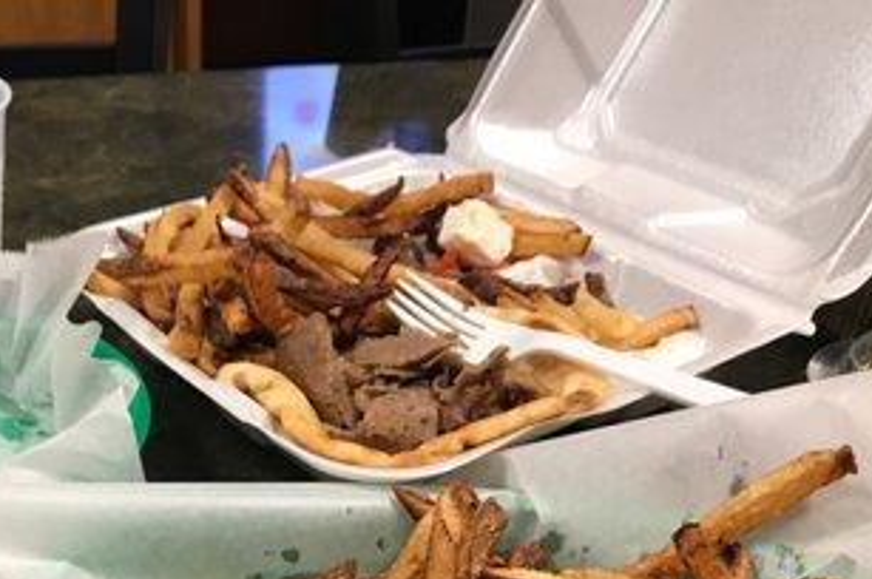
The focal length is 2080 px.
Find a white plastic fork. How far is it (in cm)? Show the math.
Position in the image: (526, 339)
Edge pixels: (390, 299), (739, 395)
Apparent size = sqrt((739 - 390)**2 + (395 - 299)**2) = 362 px
Real size ~ 12.1 cm
Distance = focal length * real size / apparent size = 2080 * 12.1 / 362 = 69.5 cm
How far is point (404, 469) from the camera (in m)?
0.615
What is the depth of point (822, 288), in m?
0.711
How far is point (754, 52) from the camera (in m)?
0.795
